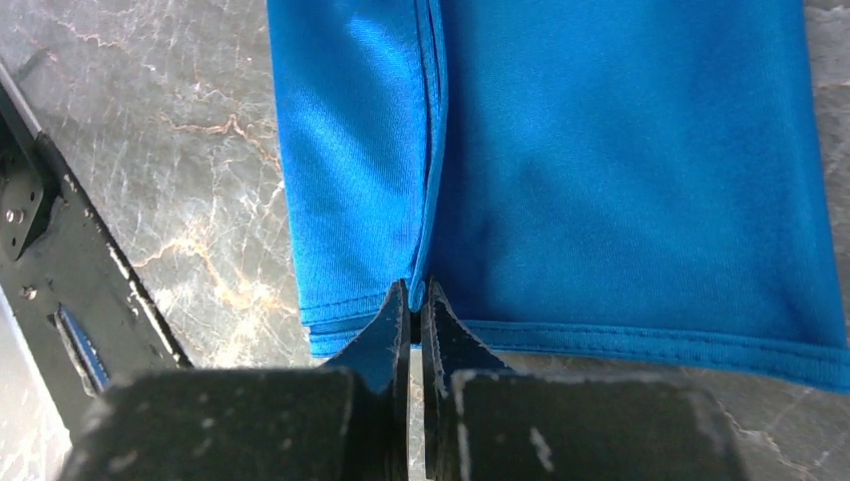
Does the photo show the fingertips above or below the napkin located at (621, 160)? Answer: Below.
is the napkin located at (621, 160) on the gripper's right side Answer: Yes.
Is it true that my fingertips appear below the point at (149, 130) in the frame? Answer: Yes.
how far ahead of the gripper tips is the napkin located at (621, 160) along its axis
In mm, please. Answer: 17 millimetres.
